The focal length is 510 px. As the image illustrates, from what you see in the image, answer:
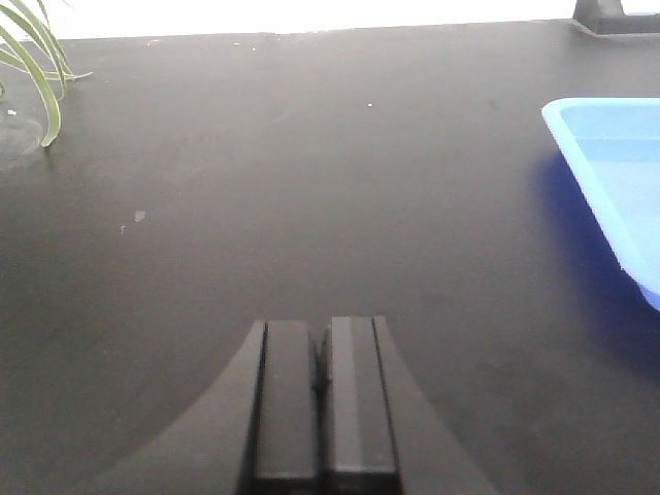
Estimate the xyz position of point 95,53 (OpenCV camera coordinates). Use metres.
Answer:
(-0.319, -0.247, 0.730)

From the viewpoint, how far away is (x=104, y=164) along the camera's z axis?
1.523 feet

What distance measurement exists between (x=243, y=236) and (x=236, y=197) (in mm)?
54

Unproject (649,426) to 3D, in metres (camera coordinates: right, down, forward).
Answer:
(0.152, 0.092, 0.234)

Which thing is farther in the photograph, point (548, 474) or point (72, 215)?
point (72, 215)

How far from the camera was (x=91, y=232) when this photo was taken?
38.0 cm

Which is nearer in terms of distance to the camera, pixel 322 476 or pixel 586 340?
pixel 322 476

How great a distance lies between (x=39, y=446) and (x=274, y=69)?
1.669ft

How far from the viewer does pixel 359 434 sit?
7.9 centimetres

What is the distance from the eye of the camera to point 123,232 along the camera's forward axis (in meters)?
0.378

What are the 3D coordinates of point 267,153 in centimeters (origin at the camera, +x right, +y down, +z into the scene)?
(-4.7, -6.7, 46.7)

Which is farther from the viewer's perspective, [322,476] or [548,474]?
[548,474]

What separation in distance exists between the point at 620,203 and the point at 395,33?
1.519 ft

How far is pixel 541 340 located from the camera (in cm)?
27.7

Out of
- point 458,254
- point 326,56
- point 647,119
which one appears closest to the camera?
point 458,254

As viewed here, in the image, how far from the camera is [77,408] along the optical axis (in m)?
0.259

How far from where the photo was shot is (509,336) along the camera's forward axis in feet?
0.918

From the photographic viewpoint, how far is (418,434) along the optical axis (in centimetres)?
7.7

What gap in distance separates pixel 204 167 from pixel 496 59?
398 mm

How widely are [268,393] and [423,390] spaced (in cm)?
18.4

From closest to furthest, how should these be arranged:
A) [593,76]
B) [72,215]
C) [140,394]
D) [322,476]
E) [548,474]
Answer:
[322,476], [548,474], [140,394], [72,215], [593,76]

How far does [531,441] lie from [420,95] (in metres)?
0.403

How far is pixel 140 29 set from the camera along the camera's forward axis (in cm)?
79.4
